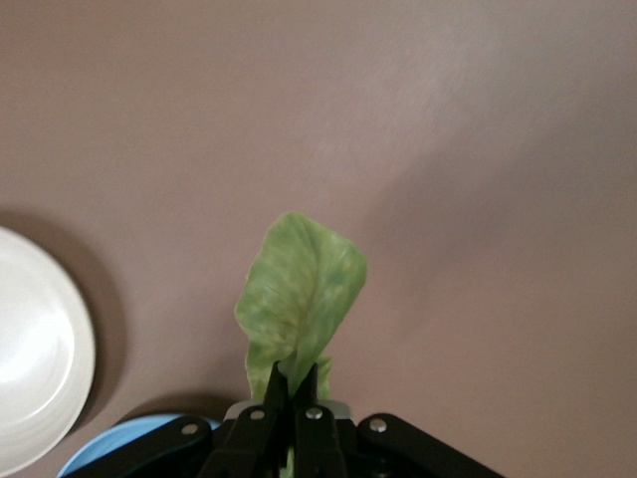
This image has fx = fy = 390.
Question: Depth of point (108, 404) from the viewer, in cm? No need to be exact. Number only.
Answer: 32

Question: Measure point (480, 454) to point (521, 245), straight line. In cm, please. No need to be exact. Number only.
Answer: 18

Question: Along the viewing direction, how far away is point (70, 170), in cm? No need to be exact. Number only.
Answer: 30

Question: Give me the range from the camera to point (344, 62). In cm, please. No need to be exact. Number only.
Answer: 30

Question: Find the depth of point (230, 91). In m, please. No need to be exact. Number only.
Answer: 0.30

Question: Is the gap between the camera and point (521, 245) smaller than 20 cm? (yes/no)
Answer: No.

